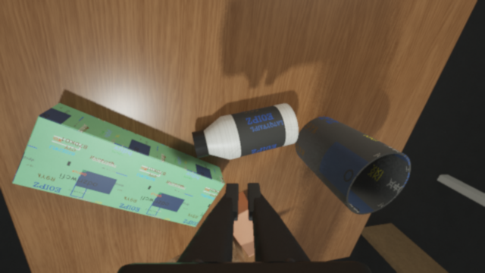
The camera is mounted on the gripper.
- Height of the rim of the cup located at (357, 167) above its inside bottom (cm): 10.7
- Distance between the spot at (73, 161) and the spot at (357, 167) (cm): 26.8
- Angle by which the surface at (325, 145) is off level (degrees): 89
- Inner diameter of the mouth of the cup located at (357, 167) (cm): 7.5
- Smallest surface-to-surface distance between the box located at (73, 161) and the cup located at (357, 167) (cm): 11.2
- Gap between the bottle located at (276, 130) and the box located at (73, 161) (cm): 1.4
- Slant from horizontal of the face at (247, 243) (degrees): 0
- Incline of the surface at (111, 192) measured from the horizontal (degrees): 0
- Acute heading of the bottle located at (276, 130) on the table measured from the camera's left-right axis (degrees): 6
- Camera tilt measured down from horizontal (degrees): 60
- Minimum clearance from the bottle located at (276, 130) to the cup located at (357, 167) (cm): 2.8
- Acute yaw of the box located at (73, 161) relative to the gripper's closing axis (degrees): 35
